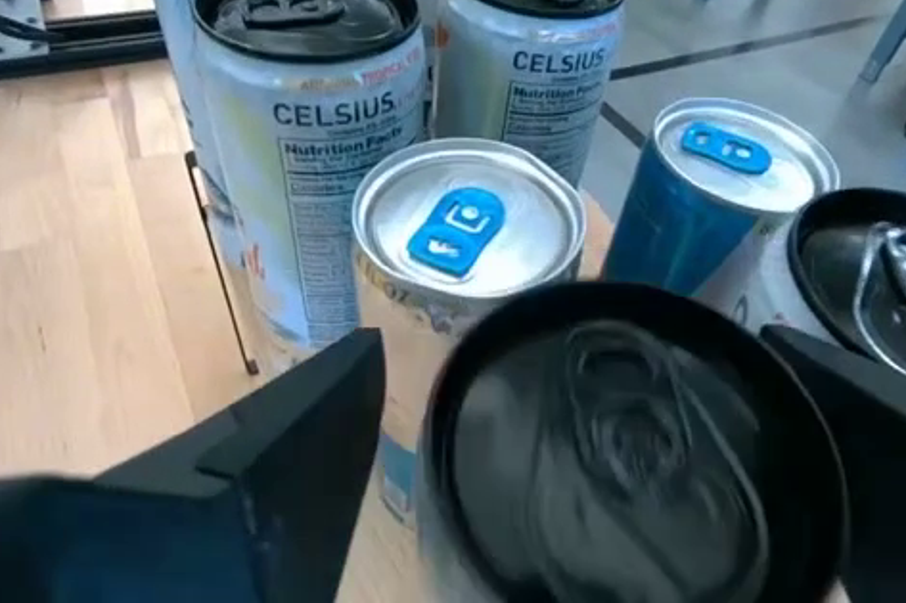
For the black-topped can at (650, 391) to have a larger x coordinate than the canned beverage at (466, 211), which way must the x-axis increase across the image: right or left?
Right.
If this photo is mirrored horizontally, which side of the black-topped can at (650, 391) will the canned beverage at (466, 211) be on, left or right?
Right.
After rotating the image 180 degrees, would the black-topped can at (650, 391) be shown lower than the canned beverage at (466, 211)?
No.
